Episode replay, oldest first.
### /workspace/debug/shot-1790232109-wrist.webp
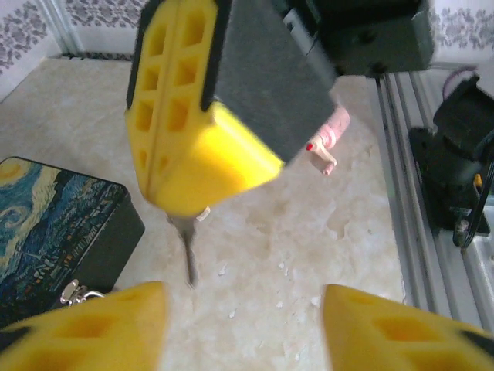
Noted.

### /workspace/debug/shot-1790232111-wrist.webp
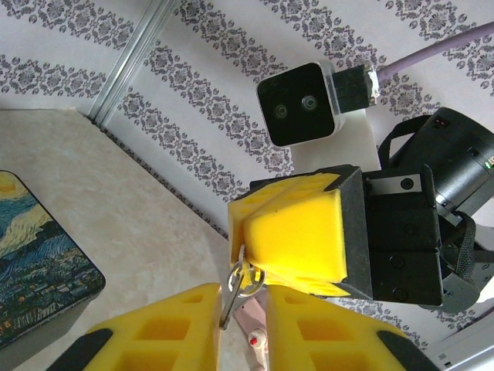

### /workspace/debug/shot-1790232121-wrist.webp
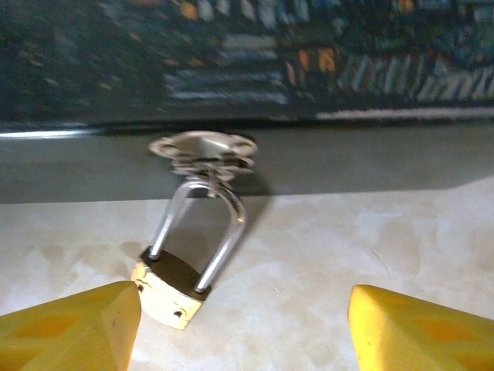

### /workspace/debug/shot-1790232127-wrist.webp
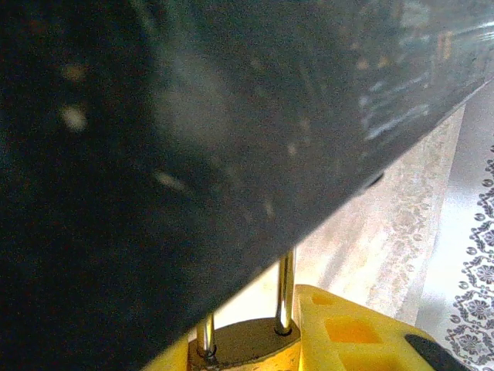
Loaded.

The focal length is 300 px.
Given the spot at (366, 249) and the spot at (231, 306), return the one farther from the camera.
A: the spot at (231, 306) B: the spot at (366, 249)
B: the spot at (366, 249)
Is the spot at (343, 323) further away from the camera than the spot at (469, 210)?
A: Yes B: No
B: No
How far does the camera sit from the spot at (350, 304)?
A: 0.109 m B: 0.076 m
B: 0.076 m
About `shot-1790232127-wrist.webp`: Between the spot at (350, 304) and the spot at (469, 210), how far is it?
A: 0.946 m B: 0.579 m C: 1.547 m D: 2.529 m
B: 0.579 m
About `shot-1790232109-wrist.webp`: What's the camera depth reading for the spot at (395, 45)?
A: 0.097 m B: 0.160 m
A: 0.097 m
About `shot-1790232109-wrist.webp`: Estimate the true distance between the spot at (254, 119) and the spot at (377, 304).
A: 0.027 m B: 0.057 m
B: 0.057 m
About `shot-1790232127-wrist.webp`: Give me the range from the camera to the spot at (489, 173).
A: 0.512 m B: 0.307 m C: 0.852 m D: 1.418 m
A: 0.512 m
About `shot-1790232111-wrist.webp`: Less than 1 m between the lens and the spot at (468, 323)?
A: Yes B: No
A: Yes
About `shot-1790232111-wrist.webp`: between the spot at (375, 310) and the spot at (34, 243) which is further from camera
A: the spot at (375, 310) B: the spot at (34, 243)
A: the spot at (375, 310)
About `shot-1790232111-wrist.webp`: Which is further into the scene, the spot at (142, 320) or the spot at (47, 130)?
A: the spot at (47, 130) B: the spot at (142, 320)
A: the spot at (47, 130)
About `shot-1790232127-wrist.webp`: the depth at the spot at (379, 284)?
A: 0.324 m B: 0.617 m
A: 0.324 m
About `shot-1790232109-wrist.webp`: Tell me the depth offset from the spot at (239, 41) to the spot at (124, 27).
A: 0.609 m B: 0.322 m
A: 0.609 m
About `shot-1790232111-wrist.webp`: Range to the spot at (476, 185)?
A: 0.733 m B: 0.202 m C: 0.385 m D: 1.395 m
B: 0.202 m
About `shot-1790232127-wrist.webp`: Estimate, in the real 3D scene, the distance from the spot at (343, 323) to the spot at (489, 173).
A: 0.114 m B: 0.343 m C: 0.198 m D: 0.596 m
D: 0.596 m
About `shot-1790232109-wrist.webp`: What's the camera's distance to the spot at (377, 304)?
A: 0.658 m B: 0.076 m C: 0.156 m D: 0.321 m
B: 0.076 m
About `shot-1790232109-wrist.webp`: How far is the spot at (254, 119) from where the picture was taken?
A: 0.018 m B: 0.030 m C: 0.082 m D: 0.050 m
C: 0.082 m
